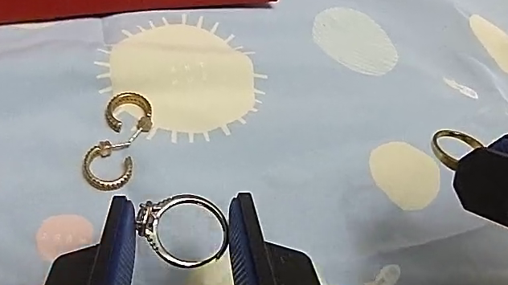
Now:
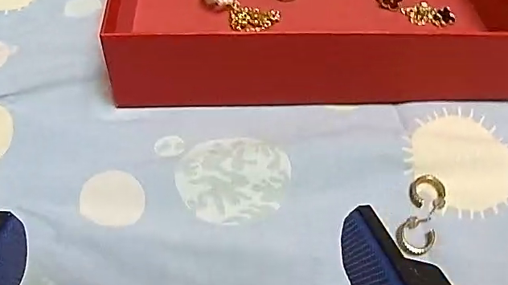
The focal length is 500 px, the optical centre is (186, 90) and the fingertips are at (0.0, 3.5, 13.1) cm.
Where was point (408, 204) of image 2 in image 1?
[104, 129]
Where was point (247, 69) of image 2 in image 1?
out of view
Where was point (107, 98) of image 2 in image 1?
out of view
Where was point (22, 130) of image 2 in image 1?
out of view
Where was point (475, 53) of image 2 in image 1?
out of view
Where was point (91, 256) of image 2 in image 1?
out of view
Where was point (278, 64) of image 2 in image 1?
out of view
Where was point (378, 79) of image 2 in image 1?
out of view
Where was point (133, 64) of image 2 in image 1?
out of view
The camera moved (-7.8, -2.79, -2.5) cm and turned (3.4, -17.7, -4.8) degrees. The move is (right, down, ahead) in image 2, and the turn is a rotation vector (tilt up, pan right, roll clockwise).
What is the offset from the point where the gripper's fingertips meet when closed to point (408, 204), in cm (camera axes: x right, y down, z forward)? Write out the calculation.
Same point in image 1: (104, 129)
Lens distortion: too large to triangulate
Estimated depth: about 21.0 cm
Right of the camera: about 10.2 cm
Down from the camera: about 5.3 cm
From the fingertips = (right, down, depth) - fingertips = (10.2, 5.3, 21.0) - (0.0, 3.5, 13.1) = (10.2, 1.8, 7.9) cm
Is that point where the fingertips would close? no
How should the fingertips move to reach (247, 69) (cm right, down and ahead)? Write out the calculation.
Same point in image 1: out of view, so can't triangulate
Estimated depth: about 23.5 cm
Right of the camera = (x - centre x) * depth / focal length = (247 - 186) * 23.5 / 500 = 2.9 cm
Down from the camera = (y - centre y) * depth / focal length = (69 - 90) * 23.5 / 500 = -1.0 cm
From the fingertips = (right, down, depth) - fingertips = (2.9, -1.0, 23.5) - (0.0, 3.5, 13.1) = (2.9, -4.5, 10.4) cm
Is that point where the fingertips would close? no
